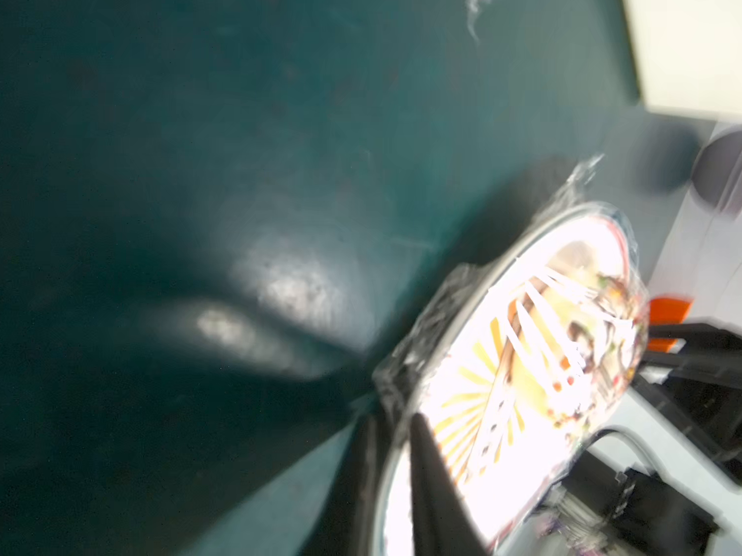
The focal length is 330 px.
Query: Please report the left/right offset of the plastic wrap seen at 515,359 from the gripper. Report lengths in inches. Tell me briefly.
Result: Looks like 1.8 inches right.
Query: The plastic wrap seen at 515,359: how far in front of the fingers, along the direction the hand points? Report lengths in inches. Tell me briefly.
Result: 1.3 inches.
